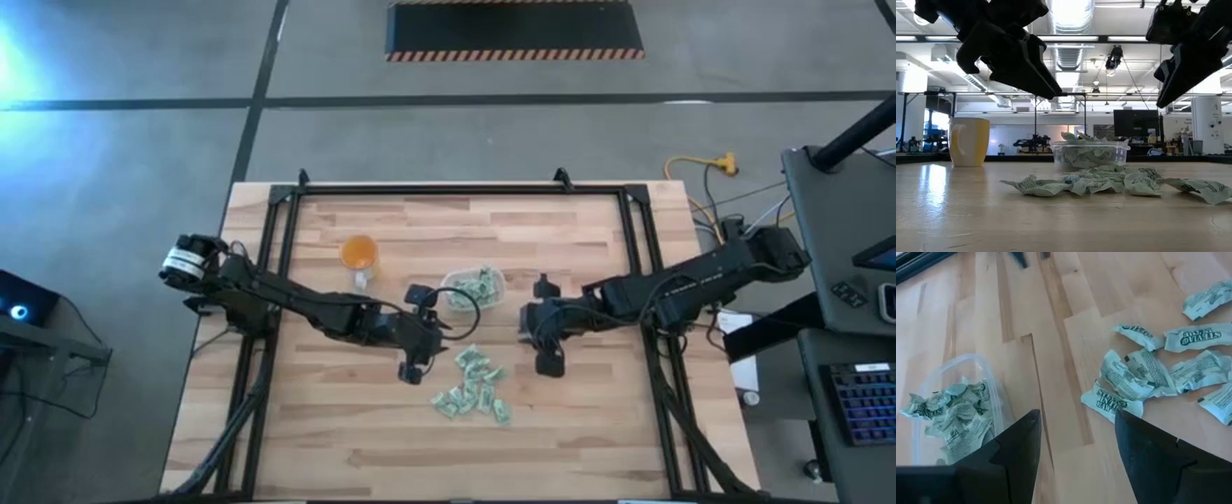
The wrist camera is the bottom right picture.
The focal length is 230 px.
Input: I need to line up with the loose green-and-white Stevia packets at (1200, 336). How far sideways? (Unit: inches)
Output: right: 4.7
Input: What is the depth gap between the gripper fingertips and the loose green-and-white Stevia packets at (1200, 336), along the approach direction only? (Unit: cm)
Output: 11.1
